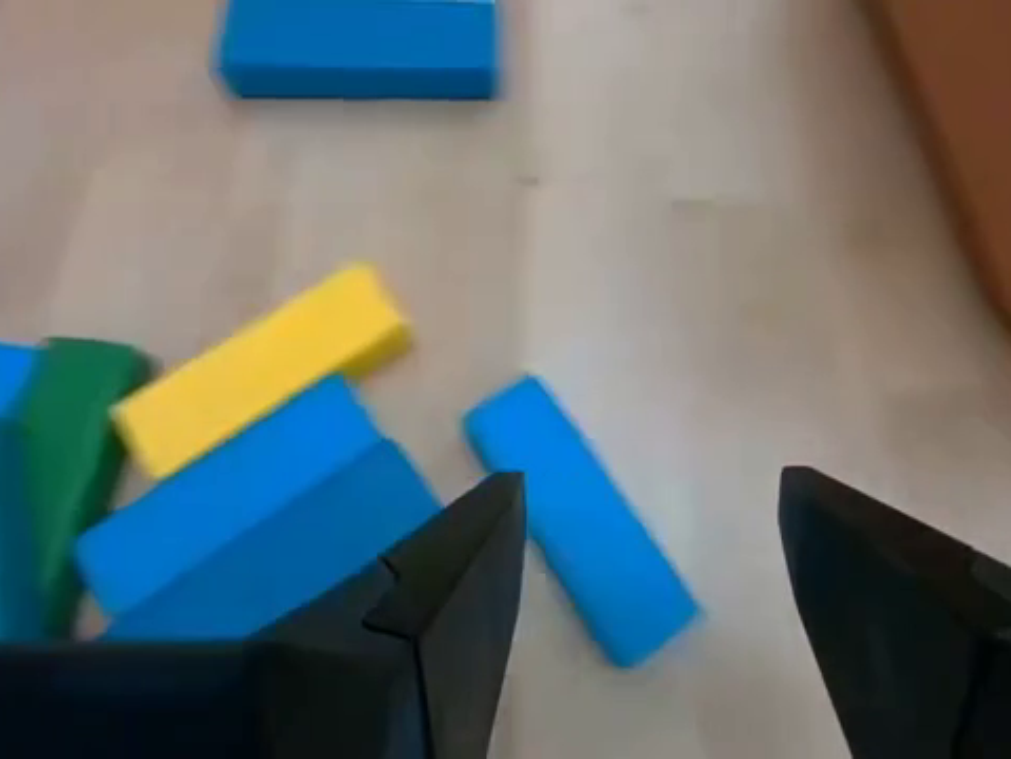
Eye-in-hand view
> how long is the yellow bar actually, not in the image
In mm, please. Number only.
77
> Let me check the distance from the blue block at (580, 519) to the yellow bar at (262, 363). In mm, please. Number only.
94
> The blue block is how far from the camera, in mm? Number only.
172
